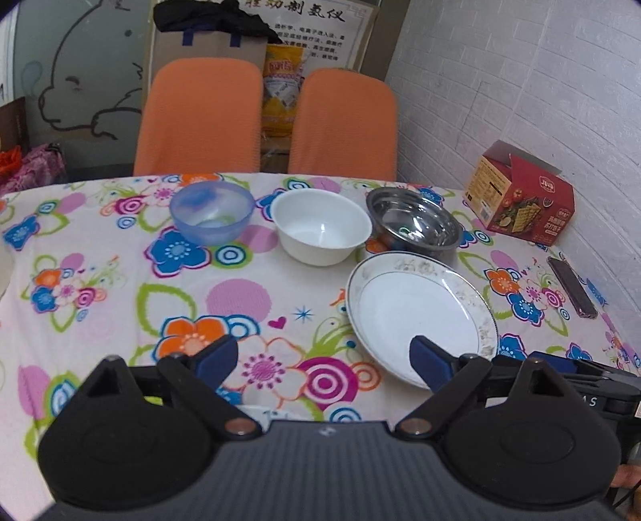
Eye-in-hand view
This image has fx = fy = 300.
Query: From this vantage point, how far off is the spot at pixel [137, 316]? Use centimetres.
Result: 23.9 centimetres
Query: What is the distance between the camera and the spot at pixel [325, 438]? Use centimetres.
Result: 5.6 centimetres
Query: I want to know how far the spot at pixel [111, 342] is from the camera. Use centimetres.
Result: 21.1 centimetres
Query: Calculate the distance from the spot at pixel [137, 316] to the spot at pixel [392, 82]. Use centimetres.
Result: 139.6 centimetres
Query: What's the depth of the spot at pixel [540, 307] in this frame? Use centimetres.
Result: 39.8 centimetres
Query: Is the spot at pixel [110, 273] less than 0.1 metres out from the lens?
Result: No
